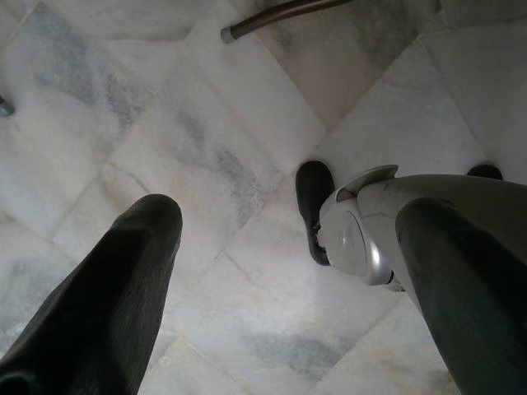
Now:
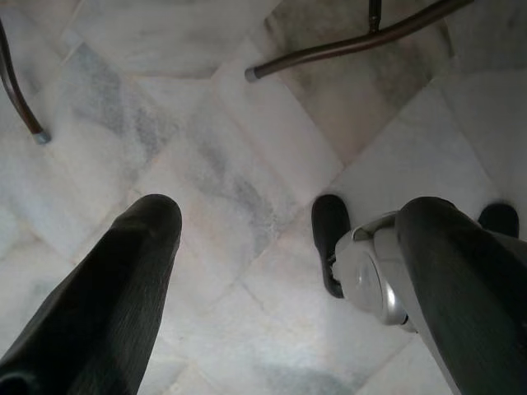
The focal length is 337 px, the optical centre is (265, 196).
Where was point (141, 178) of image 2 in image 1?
[116, 151]
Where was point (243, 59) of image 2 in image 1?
[218, 18]
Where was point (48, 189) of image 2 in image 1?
[16, 165]
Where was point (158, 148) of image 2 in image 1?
[132, 118]
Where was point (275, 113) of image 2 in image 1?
[254, 76]
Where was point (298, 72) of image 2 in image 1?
[278, 31]
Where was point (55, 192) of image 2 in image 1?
[25, 169]
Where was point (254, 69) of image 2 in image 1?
[230, 28]
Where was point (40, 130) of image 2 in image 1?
[2, 101]
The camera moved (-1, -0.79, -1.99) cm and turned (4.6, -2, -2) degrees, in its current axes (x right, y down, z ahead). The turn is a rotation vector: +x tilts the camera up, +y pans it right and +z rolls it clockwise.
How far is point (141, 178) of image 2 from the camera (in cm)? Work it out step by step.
In image 1: (116, 151)
Lens distortion: small
Without the rotation = (116, 151) rotated by (-4.6, 2, 2) degrees = (132, 174)
Disparity in x = 132 - 141 = -9 px, too small to triangulate
Estimated depth ≈ 65.0 cm
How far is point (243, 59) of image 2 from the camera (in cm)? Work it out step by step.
In image 1: (218, 18)
Lens distortion: small
Without the rotation = (218, 18) rotated by (-4.6, 2, 2) degrees = (237, 51)
Disparity in y = 51 - 59 = -8 px, too small to triangulate
Estimated depth ≈ 63.7 cm
